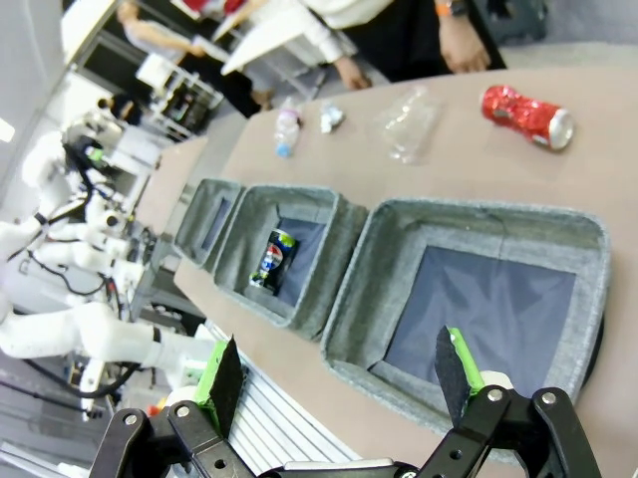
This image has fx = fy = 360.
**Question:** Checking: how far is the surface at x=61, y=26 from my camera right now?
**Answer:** 3.017 m

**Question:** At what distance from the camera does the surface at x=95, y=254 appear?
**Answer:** 1.788 m

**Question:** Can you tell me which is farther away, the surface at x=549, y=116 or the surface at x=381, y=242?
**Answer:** the surface at x=381, y=242

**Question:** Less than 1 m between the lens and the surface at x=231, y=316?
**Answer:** yes

